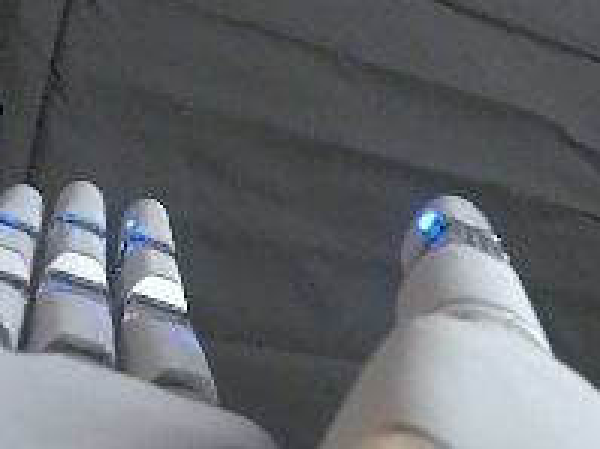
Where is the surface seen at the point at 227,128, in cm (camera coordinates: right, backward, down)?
(-7.4, -64.4, -8.8)

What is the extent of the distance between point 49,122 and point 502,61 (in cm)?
48.9

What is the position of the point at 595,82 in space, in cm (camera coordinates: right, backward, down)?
(32.7, -81.0, -15.1)

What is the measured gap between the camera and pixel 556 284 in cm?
81.4

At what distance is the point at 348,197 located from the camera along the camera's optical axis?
2.313 ft

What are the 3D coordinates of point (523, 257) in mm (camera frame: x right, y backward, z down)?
(242, -795, 32)

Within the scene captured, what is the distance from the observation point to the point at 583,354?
2.745ft

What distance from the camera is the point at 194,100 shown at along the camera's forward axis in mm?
627

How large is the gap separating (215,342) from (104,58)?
0.896 feet

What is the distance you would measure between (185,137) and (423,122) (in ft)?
0.863

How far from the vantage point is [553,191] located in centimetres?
80.2

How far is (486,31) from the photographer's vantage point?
0.756 metres

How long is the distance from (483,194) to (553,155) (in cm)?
9.6

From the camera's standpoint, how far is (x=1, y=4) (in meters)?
0.537

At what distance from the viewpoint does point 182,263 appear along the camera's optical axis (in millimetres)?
635

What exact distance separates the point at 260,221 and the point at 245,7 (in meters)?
0.195

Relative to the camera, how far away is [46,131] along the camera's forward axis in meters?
0.564
